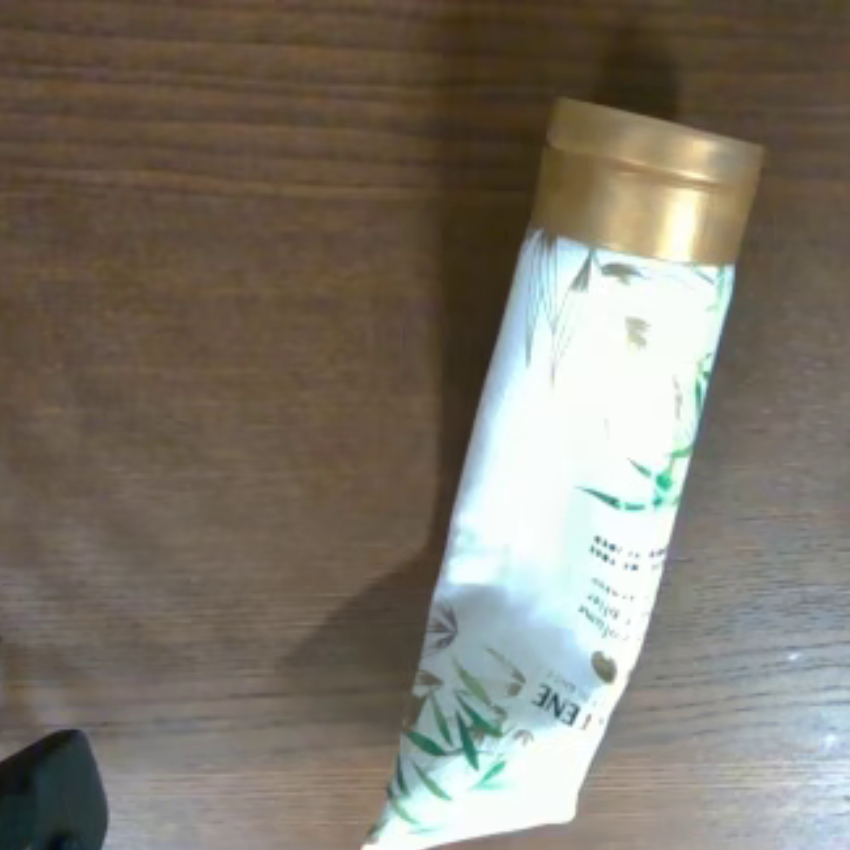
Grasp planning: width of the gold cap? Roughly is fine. around 26 millimetres
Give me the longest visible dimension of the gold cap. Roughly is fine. around 44 millimetres
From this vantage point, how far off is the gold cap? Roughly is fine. around 169 millimetres
